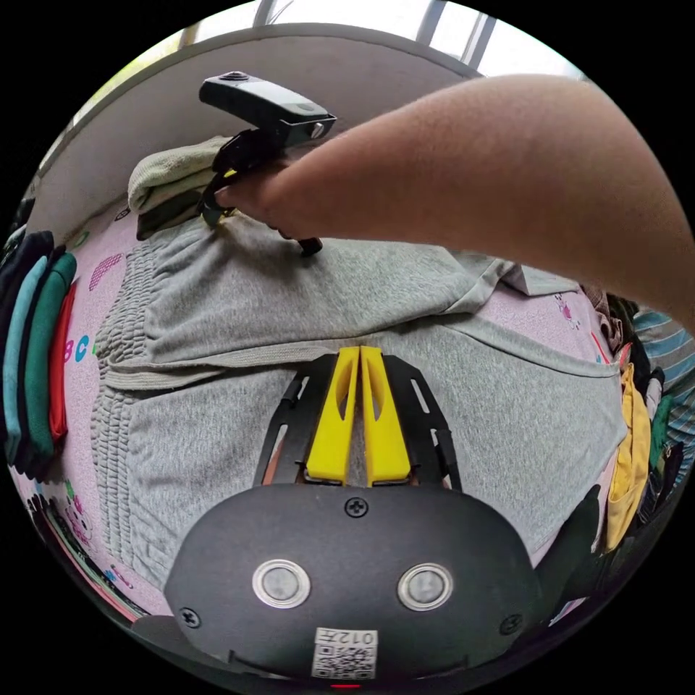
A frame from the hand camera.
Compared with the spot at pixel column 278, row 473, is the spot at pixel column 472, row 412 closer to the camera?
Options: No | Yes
No
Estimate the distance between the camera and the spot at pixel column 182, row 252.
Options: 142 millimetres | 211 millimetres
211 millimetres
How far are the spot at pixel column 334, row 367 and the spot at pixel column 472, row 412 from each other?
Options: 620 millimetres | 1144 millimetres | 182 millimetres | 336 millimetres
182 millimetres
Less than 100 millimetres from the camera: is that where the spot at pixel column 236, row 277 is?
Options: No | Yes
No
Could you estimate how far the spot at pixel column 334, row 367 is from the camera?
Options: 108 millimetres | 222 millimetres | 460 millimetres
108 millimetres
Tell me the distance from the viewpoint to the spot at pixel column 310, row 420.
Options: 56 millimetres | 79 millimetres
79 millimetres
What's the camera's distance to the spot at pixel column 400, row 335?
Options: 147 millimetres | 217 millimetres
217 millimetres
